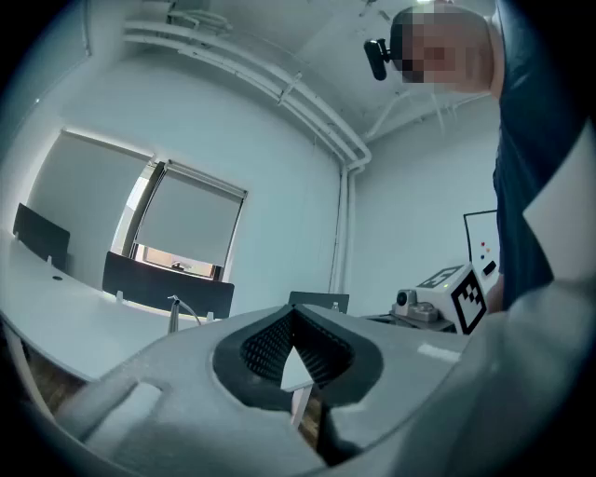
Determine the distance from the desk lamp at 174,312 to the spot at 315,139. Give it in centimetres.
Just about 219.3 cm.
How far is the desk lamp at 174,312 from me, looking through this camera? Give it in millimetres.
Roughly 315 mm from the viewpoint.
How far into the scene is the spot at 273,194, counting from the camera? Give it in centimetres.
122.4 cm or so.
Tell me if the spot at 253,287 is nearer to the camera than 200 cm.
Yes.
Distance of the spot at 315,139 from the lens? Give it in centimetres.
Somewhere near 170.2 cm.
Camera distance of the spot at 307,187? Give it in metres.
Roughly 1.498 m.
